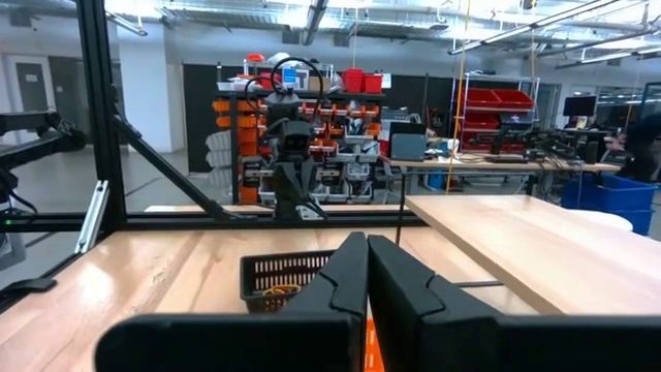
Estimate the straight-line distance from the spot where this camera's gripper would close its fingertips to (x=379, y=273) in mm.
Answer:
27

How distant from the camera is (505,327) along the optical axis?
35 millimetres

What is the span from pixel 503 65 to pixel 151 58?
4344mm

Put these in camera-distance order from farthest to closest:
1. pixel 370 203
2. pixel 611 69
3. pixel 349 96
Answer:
1. pixel 611 69
2. pixel 370 203
3. pixel 349 96

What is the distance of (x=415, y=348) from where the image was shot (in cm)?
6.1

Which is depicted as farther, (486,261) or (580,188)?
(580,188)

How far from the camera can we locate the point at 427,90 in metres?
4.254

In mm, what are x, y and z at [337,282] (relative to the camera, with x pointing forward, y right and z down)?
(70, 1, 20)

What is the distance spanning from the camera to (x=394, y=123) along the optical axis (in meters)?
2.241

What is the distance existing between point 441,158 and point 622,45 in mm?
3932

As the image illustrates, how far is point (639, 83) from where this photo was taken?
4.418 meters

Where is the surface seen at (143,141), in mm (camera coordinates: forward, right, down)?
(662, -376, -91)

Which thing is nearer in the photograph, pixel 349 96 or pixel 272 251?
pixel 272 251

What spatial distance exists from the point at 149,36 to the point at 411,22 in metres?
3.039

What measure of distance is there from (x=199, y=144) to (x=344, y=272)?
3.829 m

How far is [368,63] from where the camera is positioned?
4.225 m

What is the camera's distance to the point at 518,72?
436.2 cm

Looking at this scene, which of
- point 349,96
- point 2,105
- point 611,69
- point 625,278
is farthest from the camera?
point 611,69

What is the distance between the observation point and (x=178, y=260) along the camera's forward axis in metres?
0.566

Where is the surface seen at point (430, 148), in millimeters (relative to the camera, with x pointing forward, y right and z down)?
(2637, 776, -304)

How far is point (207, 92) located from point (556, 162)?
3.281 metres

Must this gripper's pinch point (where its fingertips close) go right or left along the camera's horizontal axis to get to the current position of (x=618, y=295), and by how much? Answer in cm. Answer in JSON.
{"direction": "right", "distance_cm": 17.9}

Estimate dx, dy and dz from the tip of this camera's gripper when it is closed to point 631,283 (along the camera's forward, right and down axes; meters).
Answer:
(0.124, 0.201, 0.050)

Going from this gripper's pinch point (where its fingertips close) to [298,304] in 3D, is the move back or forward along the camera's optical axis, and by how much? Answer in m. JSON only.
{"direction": "back", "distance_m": 0.048}

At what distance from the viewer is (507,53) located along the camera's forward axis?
14.178 feet

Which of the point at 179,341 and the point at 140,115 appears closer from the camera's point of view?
the point at 179,341

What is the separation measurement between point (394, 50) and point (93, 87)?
13.505ft
